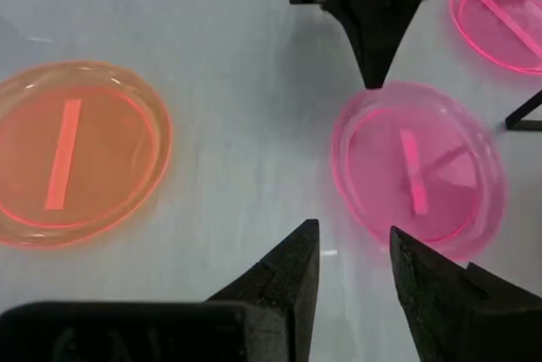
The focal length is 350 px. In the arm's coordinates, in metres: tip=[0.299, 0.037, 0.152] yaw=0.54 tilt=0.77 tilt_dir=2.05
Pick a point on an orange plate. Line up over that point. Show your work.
Orange plate: pixel (73, 123)
Going straight down, the gripper lands at: (319, 284)
Offset right in the image ≈ -0.201 m
Offset up in the image ≈ 0.123 m
Image right, in the arm's axes = (cos(yaw), sin(yaw)) = (cos(0.54), sin(0.54)) = (0.858, 0.514)
Image up, in the arm's axes = (-sin(yaw), cos(yaw)) = (-0.514, 0.858)
Move = offset right · image right + offset up · image up = -0.201 · (0.858, 0.514) + 0.123 · (-0.514, 0.858) = (-0.236, 0.002) m
Goal = tip + move = (0.299, 0.037) + (-0.236, 0.002) = (0.063, 0.039) m
Distance to move = √((-0.236)² + 0.002²) = 0.236 m
Lined up to begin with (within 0.02 m)? 0.236 ≥ 0.02, so no
